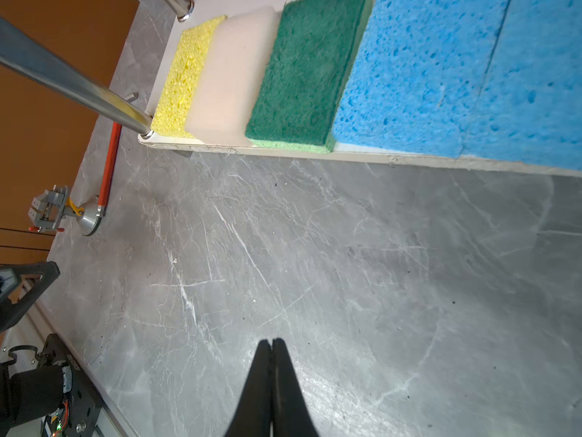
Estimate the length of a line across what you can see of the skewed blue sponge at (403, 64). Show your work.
Physical span ≈ 8.1 cm
Opposite edges: (359, 50), (479, 89)
Apparent span = √((479 - 359)² + (89 - 50)²) = 126 px
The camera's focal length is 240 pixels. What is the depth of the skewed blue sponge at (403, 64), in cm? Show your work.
Depth = focal length · physical span / apparent span = 240 · 8.1 / 126 = 15.4 cm
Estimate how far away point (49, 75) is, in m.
0.236
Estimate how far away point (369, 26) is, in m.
0.180
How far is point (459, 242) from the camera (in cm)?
18.7
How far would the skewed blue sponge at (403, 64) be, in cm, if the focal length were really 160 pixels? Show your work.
Depth = focal length · physical span / apparent span = 160 · 8.1 / 126 = 10.3 cm
